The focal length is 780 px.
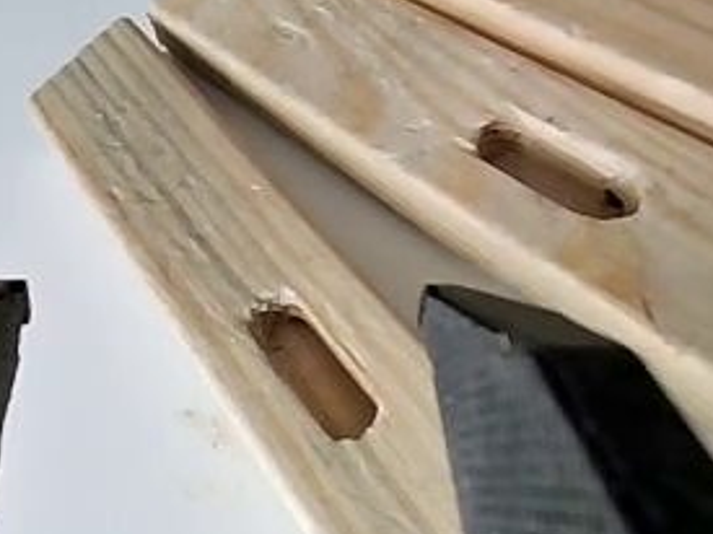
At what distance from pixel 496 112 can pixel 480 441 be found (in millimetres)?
90

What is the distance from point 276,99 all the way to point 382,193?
0.034 m

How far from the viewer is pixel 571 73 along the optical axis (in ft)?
0.535

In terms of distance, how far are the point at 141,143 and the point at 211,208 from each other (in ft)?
0.095

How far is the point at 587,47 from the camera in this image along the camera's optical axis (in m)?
0.159

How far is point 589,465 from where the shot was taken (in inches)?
2.55

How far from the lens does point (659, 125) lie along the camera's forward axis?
15.3cm

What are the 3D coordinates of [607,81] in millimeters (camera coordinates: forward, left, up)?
(158, -46, 35)

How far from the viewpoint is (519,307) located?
92 mm

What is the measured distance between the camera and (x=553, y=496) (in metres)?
0.070

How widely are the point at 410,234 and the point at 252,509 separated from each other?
65 millimetres

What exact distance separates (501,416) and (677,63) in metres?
0.098

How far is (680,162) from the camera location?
0.146m

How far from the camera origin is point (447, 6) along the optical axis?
0.177 m

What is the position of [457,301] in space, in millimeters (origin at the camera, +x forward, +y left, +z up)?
(96, -12, -4)

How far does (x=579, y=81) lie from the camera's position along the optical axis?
0.537 ft

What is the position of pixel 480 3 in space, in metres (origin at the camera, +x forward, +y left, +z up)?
(0.171, -0.025, 0.055)

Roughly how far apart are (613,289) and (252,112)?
0.096 metres
